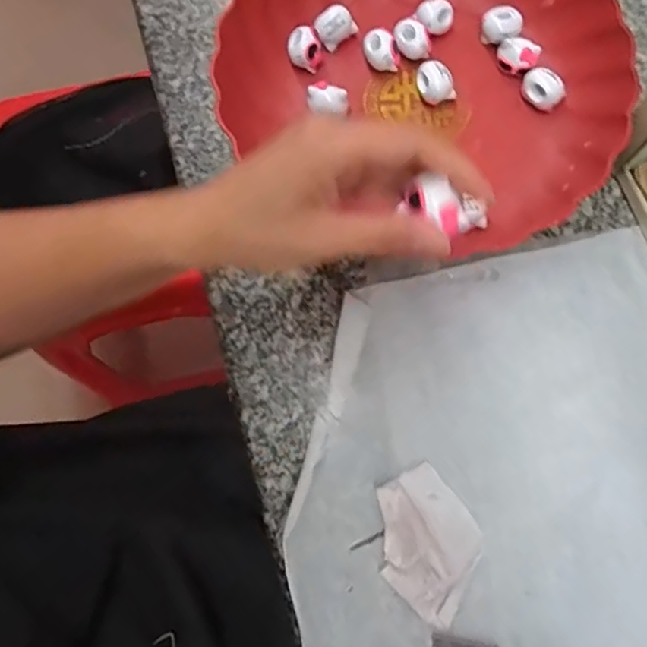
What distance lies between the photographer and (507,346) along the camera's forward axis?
1.053 feet

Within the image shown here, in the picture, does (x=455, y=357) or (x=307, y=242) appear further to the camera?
(x=455, y=357)

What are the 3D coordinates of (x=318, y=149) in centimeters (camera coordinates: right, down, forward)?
(-0.2, -6.5, 21.3)

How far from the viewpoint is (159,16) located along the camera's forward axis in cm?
40.3

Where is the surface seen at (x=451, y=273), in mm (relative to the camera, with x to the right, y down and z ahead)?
(76, -30, 337)

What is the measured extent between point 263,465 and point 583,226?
0.777 ft

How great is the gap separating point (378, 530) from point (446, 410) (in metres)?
0.072

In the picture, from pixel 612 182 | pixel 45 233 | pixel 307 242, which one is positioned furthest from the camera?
pixel 612 182

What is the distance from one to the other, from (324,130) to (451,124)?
185mm

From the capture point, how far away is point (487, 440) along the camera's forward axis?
31.2 cm

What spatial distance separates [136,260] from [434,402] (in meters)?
0.172

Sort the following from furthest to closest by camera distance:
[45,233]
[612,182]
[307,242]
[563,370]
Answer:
[612,182]
[563,370]
[45,233]
[307,242]

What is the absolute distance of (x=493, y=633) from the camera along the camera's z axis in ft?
0.949

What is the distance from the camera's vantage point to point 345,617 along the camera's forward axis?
0.301m

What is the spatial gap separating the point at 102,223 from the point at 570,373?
25.4 cm

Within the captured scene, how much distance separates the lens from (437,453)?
31.3 cm

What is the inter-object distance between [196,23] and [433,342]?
0.281 metres

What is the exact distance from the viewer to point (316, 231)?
228 mm

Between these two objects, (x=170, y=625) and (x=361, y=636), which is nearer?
(x=361, y=636)

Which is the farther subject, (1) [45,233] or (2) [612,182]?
(2) [612,182]

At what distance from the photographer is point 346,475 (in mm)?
316

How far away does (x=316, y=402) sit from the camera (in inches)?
12.85

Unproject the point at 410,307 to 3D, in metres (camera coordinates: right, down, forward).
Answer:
(0.051, -0.009, 0.334)
